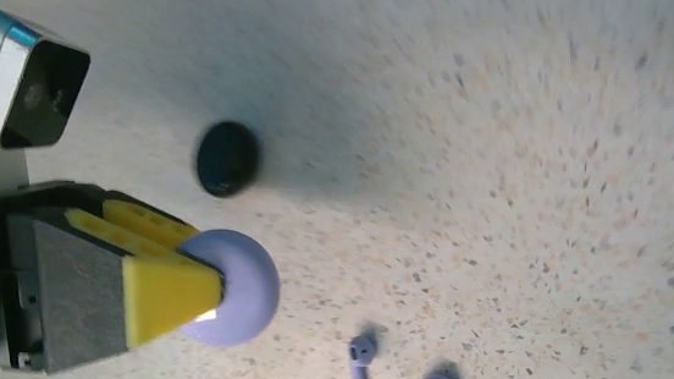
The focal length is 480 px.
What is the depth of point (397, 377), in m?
0.244
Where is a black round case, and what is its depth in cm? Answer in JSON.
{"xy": [225, 158], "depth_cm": 29.8}
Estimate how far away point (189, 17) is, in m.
0.348
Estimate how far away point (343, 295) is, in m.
0.264
